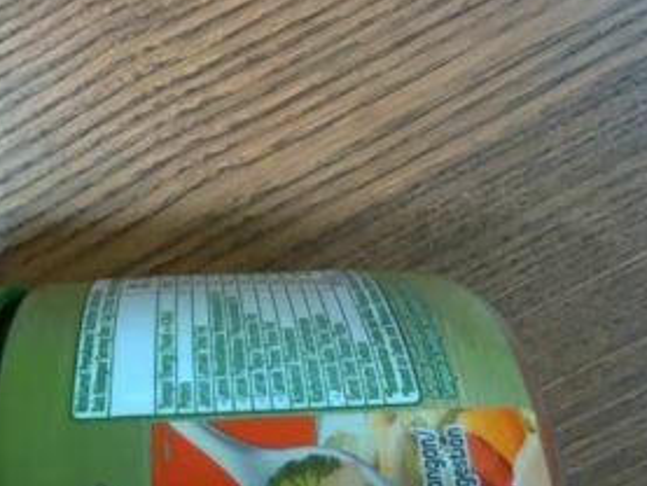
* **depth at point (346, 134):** 131 mm.
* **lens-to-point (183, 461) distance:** 72 mm.
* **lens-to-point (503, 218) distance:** 138 mm.
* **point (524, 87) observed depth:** 135 mm.
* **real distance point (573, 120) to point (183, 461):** 95 mm.
